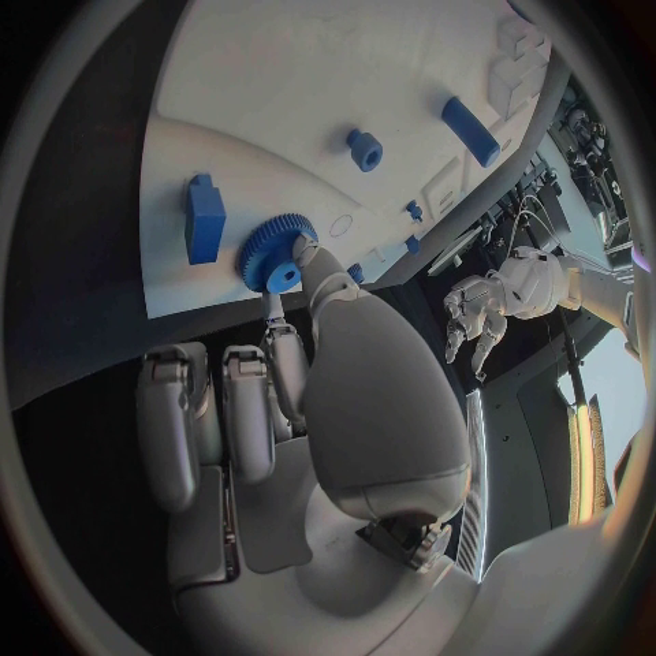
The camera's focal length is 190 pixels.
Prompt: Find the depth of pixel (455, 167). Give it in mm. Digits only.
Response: 138

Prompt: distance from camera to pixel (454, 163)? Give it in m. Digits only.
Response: 0.136

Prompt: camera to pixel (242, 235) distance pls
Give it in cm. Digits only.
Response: 10.1

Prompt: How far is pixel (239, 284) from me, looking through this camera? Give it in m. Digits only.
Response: 0.138

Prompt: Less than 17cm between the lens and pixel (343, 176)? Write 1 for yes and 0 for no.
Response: 1

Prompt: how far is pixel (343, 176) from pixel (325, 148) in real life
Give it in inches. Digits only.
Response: 0.9

